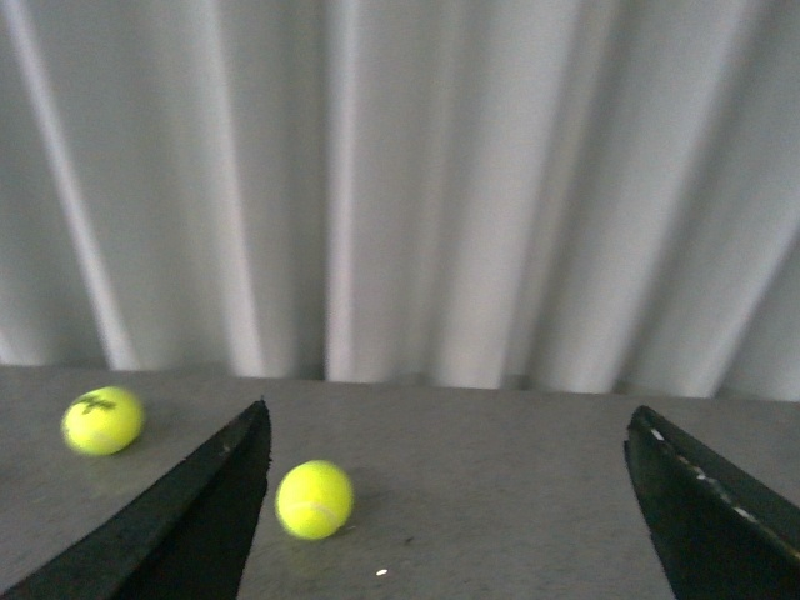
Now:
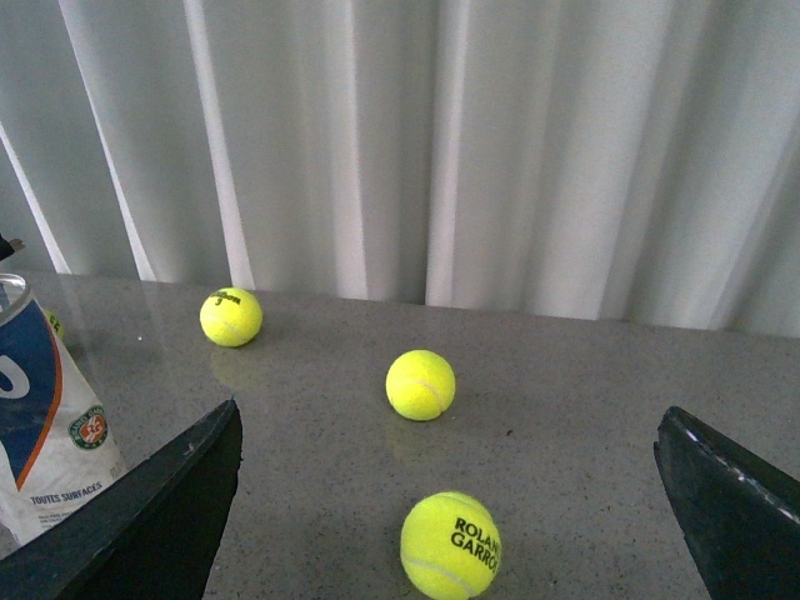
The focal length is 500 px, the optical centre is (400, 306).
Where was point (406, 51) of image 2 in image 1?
[292, 134]
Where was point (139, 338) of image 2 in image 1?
out of view
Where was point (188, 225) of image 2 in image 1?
[55, 303]
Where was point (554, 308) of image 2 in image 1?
[456, 377]
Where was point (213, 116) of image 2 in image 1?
[73, 199]
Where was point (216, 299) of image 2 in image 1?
[85, 406]
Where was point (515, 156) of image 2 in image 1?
[411, 238]
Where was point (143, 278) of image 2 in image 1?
[4, 361]
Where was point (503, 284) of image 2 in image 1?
[405, 356]
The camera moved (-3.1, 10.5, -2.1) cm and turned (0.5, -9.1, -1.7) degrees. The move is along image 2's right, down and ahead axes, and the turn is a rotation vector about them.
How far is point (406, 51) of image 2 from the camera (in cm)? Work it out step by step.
In image 1: (292, 134)
Lens distortion: small
Corrected for the turn = (292, 134) rotated by (-0.5, 9.1, 1.7) degrees = (378, 140)
Shift in y = 140 − 51 = 89 px
Pixels from centre = 140 − 306 = -166 px
Depth = (focal length × move down − pixels from centre × move ahead) ÷ shift = (500 × 10.5 − (-166) × (-2.1)) ÷ 89 = (5250 − 348.6) ÷ 89 = 4901.4 ÷ 89 = 55.1 cm
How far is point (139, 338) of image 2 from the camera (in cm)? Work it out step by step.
In image 1: out of view, so can't triangulate
Estimated depth ≈ 60.6 cm
